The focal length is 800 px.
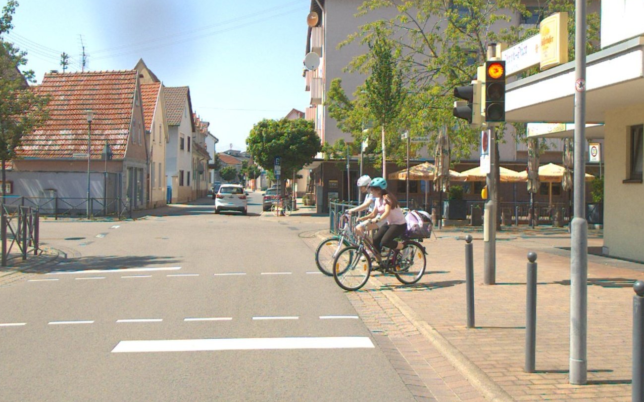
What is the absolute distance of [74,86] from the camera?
45272 mm

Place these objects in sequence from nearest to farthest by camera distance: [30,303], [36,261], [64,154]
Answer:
[30,303]
[36,261]
[64,154]

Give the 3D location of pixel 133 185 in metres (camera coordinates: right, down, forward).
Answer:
(-10.61, -0.85, 44.58)

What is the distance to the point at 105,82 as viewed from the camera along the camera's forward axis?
148 ft

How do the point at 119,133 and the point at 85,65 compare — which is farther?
the point at 85,65

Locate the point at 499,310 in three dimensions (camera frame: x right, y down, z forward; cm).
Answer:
(198, 117, 903)

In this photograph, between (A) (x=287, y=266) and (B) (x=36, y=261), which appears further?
(B) (x=36, y=261)

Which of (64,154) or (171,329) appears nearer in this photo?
(171,329)

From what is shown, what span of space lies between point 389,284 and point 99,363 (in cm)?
557

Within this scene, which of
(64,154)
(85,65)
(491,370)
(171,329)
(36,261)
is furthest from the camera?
(85,65)

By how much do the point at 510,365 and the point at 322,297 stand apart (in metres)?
4.15

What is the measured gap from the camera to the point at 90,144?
42.5 meters

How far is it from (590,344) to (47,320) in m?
5.94

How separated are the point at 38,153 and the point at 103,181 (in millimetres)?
7216

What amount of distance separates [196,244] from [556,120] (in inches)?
373

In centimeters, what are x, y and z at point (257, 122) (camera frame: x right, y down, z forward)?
(-348, -403, 4275)

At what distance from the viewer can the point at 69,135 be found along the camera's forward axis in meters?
43.1

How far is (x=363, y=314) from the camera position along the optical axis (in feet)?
29.9

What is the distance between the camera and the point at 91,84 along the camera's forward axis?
45045 millimetres

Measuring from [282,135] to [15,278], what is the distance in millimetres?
29677

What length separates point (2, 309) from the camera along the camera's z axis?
9.69 m

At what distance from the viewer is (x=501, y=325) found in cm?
818

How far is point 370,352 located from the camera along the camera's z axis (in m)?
7.14
